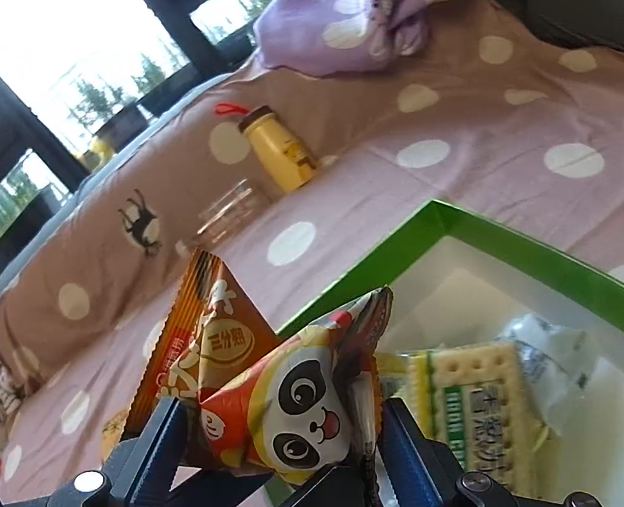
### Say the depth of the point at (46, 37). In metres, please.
~0.904 metres

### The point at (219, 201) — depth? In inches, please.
~23.0 inches

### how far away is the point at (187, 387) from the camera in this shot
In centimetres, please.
~10.7 centimetres

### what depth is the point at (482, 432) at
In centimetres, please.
~14.3 centimetres

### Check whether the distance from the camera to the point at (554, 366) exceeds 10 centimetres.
yes

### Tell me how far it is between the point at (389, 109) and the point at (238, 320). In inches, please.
~21.4 inches

